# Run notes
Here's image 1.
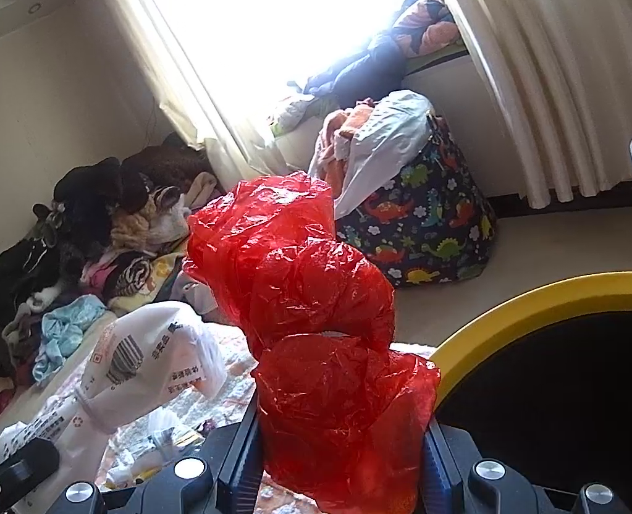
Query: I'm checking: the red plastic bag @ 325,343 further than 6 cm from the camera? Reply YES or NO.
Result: YES
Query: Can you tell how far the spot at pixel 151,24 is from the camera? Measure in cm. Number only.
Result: 156.9
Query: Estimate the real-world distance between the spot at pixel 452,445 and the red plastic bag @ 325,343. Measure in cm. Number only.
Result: 4.6
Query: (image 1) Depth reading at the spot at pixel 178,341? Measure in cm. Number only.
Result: 17.0
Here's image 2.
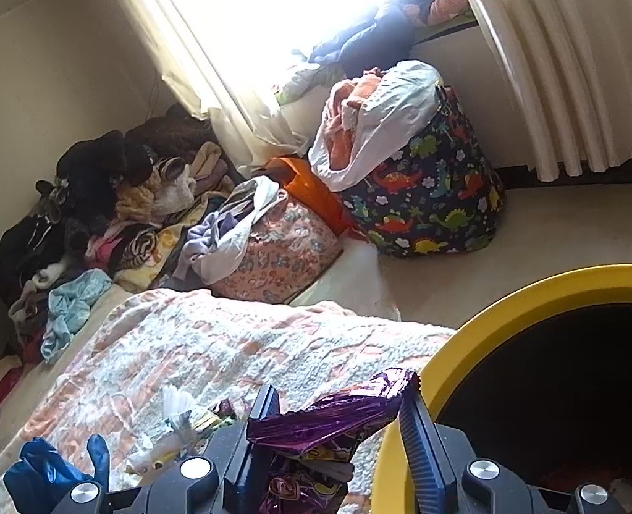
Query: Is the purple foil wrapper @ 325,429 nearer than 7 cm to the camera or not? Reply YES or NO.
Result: NO
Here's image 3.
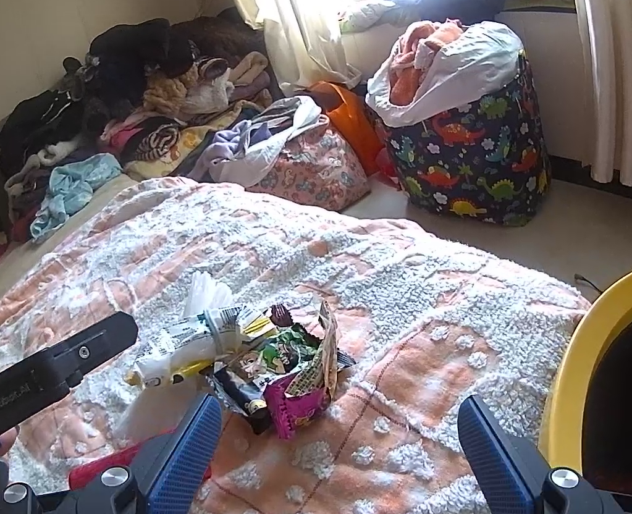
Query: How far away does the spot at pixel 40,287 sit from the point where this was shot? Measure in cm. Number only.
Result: 56.0
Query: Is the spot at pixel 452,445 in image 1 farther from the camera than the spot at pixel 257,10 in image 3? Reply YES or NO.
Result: NO
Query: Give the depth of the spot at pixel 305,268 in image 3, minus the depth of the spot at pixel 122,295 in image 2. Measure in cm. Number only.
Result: -95.7
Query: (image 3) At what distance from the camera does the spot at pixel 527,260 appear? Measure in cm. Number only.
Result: 94.8
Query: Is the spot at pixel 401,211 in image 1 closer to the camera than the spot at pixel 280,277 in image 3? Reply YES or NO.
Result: NO
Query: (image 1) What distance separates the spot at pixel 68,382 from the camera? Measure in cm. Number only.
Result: 76.9
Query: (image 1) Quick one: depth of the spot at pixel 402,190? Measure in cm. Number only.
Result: 104.7
